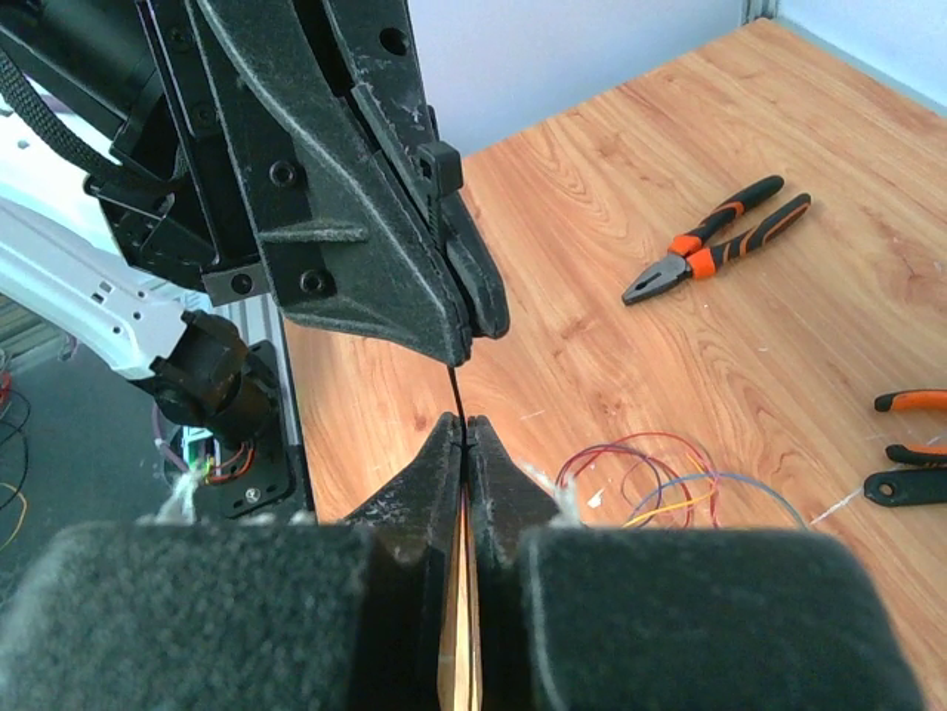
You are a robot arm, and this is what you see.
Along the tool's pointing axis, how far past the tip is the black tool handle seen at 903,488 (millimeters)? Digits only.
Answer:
99
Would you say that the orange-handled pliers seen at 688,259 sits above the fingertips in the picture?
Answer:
yes
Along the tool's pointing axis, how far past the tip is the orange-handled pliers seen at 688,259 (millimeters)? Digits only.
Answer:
327
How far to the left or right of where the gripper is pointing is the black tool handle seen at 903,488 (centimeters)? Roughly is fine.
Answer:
right by 30
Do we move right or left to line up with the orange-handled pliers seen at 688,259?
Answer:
right
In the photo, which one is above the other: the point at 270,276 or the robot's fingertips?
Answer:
the point at 270,276
